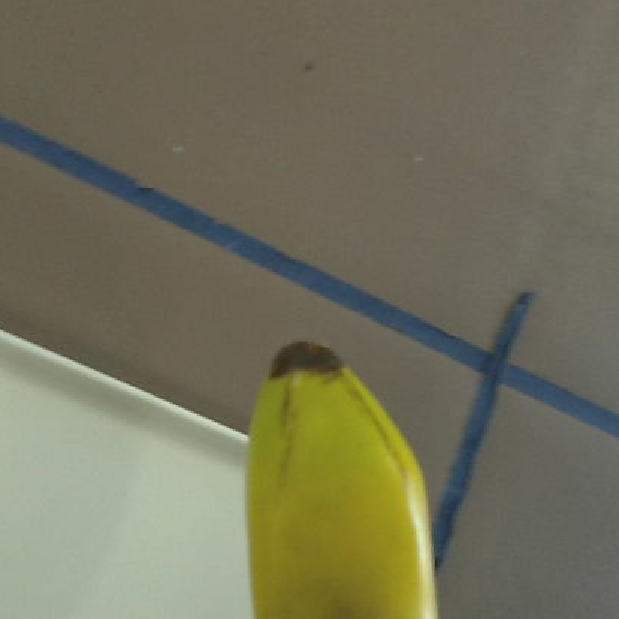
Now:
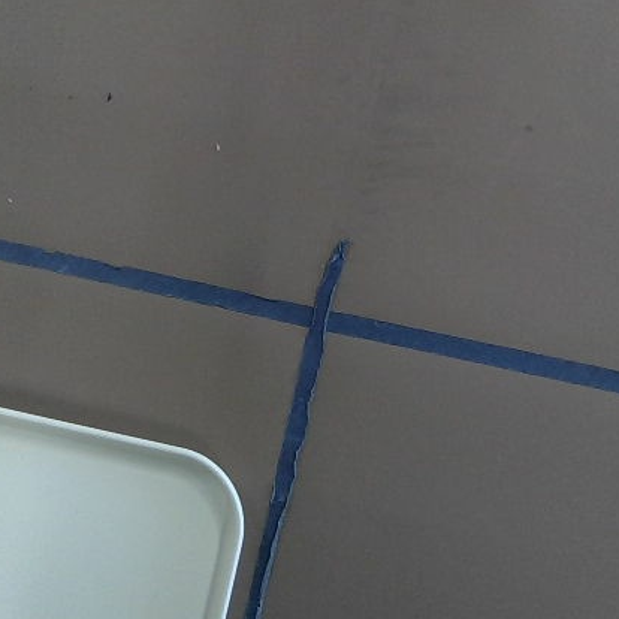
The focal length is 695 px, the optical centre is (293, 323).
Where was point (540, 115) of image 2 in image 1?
out of view
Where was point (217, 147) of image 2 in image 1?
[419, 157]
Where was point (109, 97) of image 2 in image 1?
[308, 68]
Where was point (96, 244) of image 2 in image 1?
[272, 227]
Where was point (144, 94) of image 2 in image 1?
[350, 76]
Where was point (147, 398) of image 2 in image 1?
hidden
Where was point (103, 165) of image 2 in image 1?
[294, 140]
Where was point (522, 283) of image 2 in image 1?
out of view
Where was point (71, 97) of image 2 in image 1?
[269, 53]
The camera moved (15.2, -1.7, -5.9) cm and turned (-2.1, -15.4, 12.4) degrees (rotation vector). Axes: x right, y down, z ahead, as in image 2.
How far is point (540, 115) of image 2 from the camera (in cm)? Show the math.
Match in image 1: out of view, so can't triangulate
Depth ≈ 33.2 cm
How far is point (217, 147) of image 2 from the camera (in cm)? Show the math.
Match in image 1: (419, 157)
Lens distortion: small
Without the rotation = (419, 157) rotated by (2.1, 15.4, -12.4) degrees = (581, 68)
Parallax in x = 581 - 217 = 364 px
Pixels from centre = 581 - 293 = 288 px
Depth = (focal length · move right - pixels from centre · move ahead) / parallax = (695 · 15.2 - 288 · (-5.9)) / 364 = (10564 - (-1699.2)) / 364 = 12263.2 / 364 = 33.7 cm
